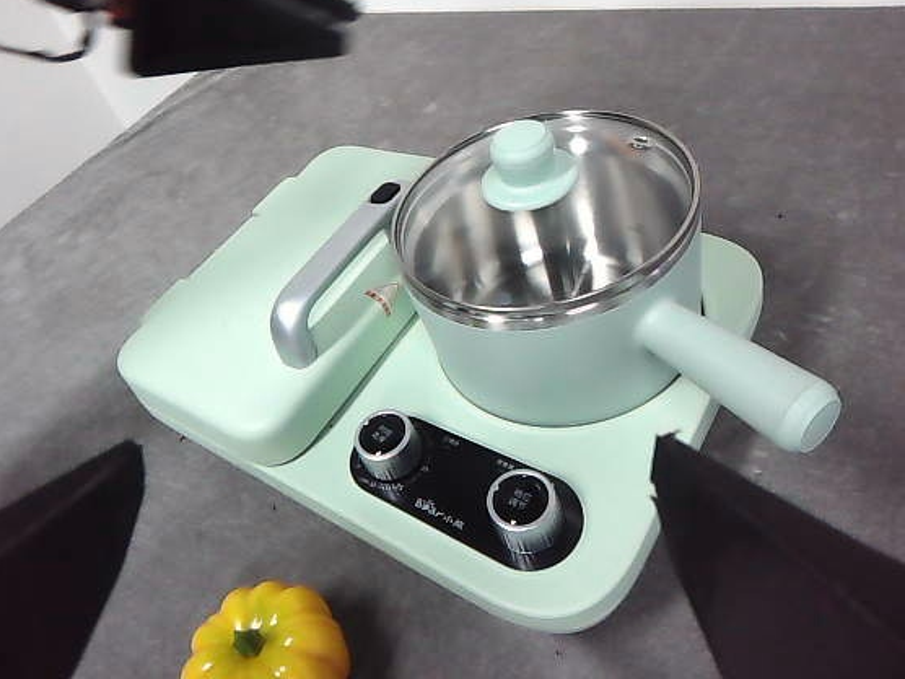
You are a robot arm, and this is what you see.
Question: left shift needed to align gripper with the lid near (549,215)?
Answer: No

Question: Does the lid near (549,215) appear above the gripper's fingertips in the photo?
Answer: Yes

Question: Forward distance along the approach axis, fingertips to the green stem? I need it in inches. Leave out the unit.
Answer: 6.5

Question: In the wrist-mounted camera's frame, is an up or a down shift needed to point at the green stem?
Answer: down

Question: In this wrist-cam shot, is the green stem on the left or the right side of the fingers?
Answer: left

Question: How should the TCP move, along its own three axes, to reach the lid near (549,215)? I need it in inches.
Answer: right 3.0, then down 1.1, then forward 10.0

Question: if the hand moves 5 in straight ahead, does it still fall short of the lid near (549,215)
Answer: Yes

